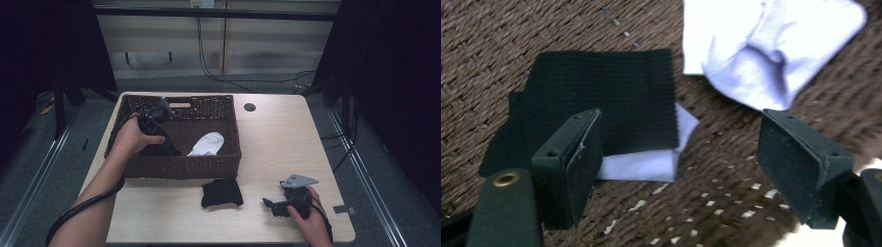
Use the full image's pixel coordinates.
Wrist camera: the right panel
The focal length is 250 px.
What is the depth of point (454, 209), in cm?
18.4
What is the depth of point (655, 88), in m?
0.177
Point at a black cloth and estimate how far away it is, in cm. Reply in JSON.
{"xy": [602, 97], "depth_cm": 16.8}
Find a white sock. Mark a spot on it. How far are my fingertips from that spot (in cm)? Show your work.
Where the fingertips would meet: at (677, 126), depth ≈ 11.4 cm
White sock: at (768, 35), depth ≈ 17.0 cm
Forward = object depth - fingertip depth = 17.0 - 11.4 = 5.6 cm
Right of the fingertips ≈ 6.7 cm
Down from the fingertips ≈ -5.8 cm
Total distance = sqrt(forward^2 + right^2 + down^2) = sqrt(5.6^2 + 6.7^2 + (-5.8)^2) = 10.5 cm
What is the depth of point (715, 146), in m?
0.199
